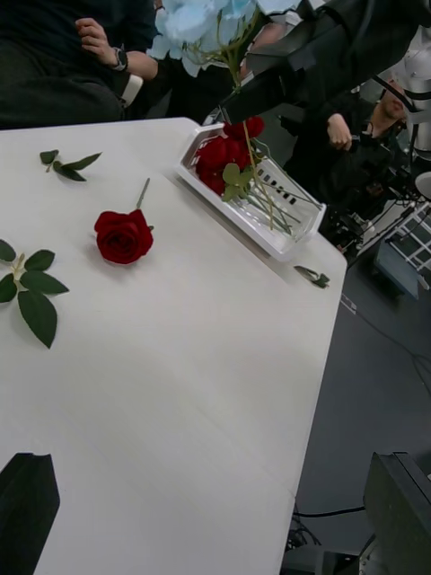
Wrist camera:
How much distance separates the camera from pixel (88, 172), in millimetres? 671 mm
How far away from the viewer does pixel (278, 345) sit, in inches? 26.1 in
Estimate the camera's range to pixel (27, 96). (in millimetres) 867 mm
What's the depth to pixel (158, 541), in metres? 0.346 m
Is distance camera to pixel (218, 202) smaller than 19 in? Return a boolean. false
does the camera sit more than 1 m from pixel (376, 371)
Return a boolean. true
